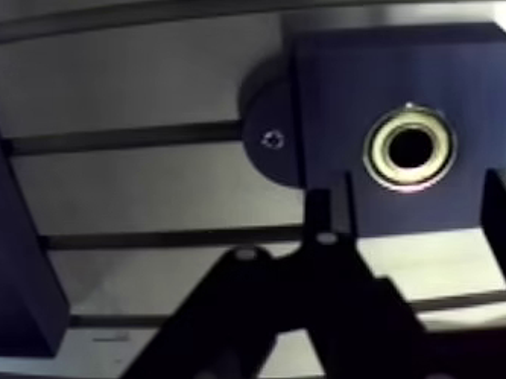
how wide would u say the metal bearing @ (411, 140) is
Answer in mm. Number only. 33
